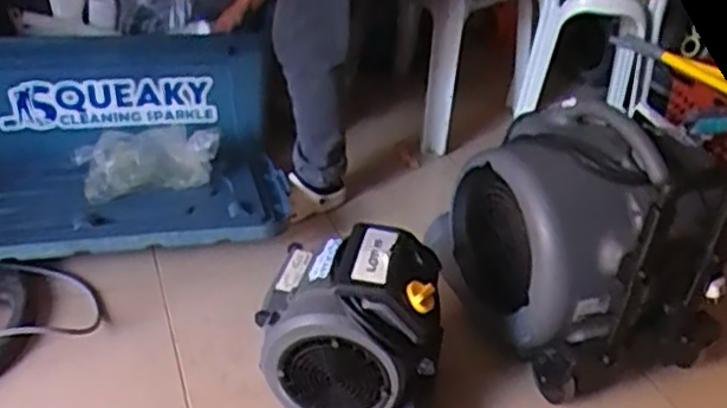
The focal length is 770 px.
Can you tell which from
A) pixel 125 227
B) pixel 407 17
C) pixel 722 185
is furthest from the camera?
pixel 407 17

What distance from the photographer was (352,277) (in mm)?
1092

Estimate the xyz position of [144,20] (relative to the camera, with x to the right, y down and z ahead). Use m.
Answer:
(-0.535, -0.448, 1.881)

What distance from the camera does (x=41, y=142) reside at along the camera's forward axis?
188.5cm

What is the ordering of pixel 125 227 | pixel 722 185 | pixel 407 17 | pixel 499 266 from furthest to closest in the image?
pixel 407 17, pixel 125 227, pixel 499 266, pixel 722 185

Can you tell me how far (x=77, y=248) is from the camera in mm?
1479

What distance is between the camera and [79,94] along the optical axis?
5.838ft

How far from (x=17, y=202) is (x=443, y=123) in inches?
42.64

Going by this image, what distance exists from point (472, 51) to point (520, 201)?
1414 millimetres

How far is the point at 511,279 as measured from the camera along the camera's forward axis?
52.49 inches

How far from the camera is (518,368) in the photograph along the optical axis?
1.365 m

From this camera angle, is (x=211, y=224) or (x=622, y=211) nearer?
(x=622, y=211)

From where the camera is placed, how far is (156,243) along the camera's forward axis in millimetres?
1538

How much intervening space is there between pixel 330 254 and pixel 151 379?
371 mm

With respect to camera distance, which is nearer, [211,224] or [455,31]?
[211,224]

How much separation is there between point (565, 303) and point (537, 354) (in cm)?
13.3

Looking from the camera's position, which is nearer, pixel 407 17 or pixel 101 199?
pixel 101 199

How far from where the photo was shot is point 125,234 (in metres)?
1.519

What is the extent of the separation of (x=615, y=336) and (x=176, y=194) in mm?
919

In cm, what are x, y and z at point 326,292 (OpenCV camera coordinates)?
(-5.2, 12.6, 108.8)

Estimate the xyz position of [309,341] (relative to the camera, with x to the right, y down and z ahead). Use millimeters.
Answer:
(-78, 197, 1102)

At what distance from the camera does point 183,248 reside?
1.570 m

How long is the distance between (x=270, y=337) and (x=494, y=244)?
0.455 meters
